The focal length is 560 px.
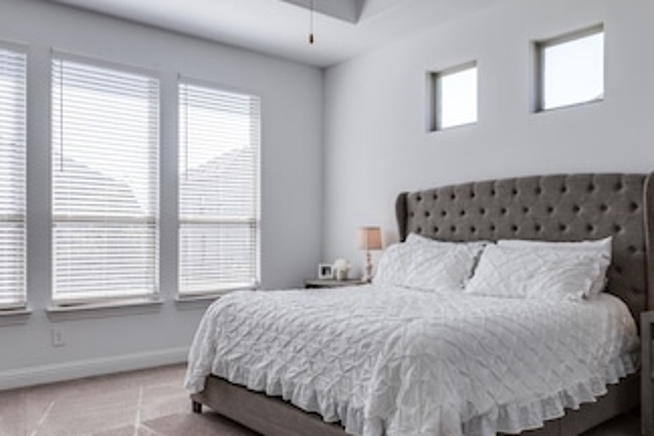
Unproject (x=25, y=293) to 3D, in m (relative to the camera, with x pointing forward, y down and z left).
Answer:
(4.38, 0.60, 2.31)

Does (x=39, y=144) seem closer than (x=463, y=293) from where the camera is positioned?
No

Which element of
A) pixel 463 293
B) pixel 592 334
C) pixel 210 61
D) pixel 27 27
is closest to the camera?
pixel 592 334

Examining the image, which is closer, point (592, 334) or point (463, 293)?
point (592, 334)

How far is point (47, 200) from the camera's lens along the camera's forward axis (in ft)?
14.8

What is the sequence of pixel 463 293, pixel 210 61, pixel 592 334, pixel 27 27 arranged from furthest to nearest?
pixel 210 61
pixel 27 27
pixel 463 293
pixel 592 334

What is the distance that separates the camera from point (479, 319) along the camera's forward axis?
2538mm

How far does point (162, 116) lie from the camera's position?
5.11m

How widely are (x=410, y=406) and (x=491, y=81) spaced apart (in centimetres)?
319

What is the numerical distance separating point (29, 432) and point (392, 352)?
2376 millimetres

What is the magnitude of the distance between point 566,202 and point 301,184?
294 centimetres

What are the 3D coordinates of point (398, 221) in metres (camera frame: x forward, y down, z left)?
(5.16, 0.04, -0.67)

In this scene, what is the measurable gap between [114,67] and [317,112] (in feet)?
7.10

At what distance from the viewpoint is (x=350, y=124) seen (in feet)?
19.5

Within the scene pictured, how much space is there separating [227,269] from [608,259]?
3.44 m

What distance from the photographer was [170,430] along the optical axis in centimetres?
330

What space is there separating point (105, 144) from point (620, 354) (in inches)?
164

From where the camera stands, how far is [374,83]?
5.68 metres

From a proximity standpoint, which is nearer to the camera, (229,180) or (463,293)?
(463,293)

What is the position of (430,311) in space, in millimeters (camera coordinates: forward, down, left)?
(2865, 493, -542)

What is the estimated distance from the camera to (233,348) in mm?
3255

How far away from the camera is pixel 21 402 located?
3916mm

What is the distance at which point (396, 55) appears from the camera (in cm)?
543
